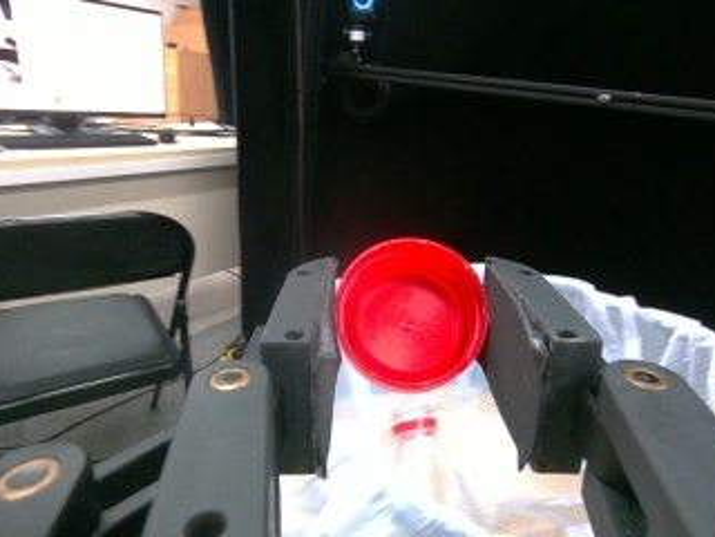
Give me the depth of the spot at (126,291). 154.6 cm
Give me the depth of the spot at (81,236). 87.5 cm
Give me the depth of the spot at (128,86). 176.3 cm
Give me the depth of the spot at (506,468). 33.2 cm
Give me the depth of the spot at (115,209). 156.4 cm
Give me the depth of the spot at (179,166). 168.6 cm
